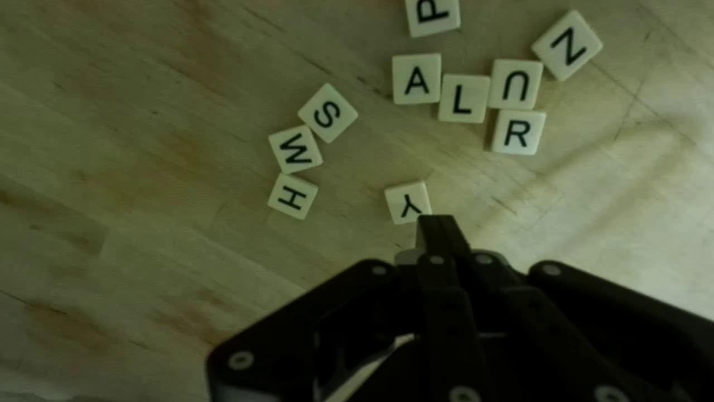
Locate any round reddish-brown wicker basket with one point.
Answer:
Not in the image.
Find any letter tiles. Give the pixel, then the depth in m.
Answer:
(464, 99), 0.164 m
